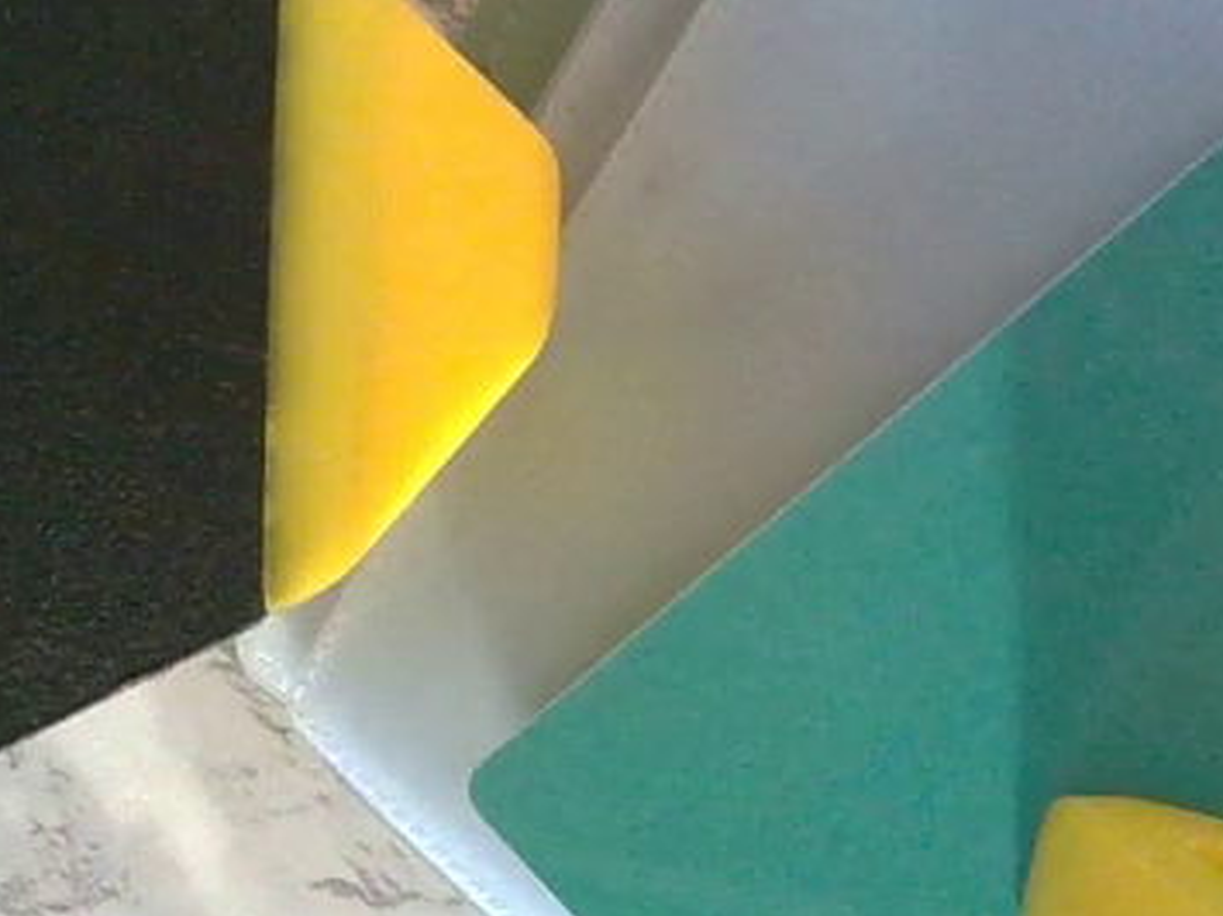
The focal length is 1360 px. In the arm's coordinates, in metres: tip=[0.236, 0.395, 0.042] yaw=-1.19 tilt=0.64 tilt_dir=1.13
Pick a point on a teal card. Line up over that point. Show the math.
Teal card: pixel (1100, 535)
Going straight down, the gripper lands at: (564, 808)
Error right in the image: about 0.038 m
Error up in the image: about 0.024 m
Image right, in the arm's axes = (cos(yaw), sin(yaw)) = (cos(-1.19), sin(-1.19)) = (0.372, -0.928)
Image up, in the arm's axes = (-sin(yaw), cos(yaw)) = (0.928, 0.372)
Move = error right * image right + error up * image up = 0.038 * (0.372, -0.928) + 0.024 * (0.928, 0.372) = (0.036, -0.026) m
Target = tip + move = (0.236, 0.395) + (0.036, -0.026) = (0.272, 0.369) m
Length of the move = sqrt(0.036^2 + (-0.026)^2) = 0.044 m
Lined up to begin with (within 0.02 m)? 0.044 >= 0.02, so no
